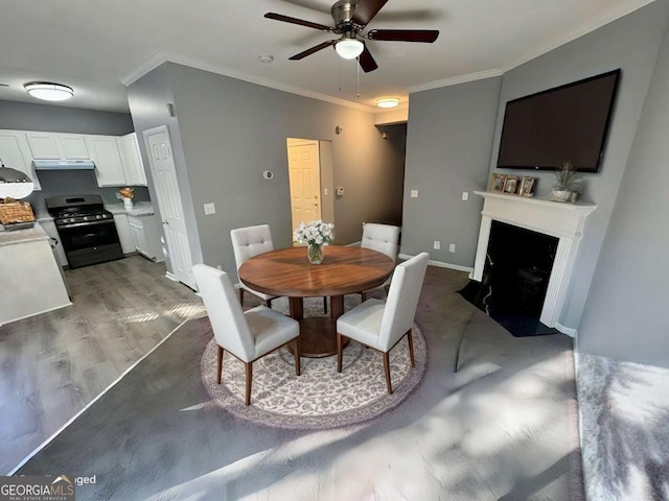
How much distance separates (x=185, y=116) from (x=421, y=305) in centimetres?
334

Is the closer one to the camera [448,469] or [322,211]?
[448,469]

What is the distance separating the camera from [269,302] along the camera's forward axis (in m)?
2.65

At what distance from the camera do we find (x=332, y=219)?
16.8 ft

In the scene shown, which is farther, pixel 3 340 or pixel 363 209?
pixel 363 209

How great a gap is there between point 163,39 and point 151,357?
2.78 metres

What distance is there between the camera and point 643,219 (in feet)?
5.68

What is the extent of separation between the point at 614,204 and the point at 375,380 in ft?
7.56

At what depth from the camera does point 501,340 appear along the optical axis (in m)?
2.49

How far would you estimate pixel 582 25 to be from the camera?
222 centimetres

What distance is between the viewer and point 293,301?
2432mm

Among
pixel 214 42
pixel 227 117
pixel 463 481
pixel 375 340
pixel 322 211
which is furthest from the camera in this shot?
pixel 322 211

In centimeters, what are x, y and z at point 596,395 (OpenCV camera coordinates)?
(157, 87, 163)

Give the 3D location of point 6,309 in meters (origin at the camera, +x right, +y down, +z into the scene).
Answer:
(-3.52, 0.63, 2.93)

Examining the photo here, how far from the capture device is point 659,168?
5.42 ft

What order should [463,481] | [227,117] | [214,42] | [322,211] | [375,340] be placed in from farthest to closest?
[322,211]
[227,117]
[214,42]
[375,340]
[463,481]

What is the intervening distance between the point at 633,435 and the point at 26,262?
16.7 ft

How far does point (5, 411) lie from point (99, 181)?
424cm

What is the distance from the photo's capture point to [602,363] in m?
1.78

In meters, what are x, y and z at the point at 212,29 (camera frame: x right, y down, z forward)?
(-1.01, -1.82, 2.25)

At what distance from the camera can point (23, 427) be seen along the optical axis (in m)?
1.73

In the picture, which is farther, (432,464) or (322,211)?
(322,211)

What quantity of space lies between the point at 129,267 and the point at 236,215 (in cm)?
247
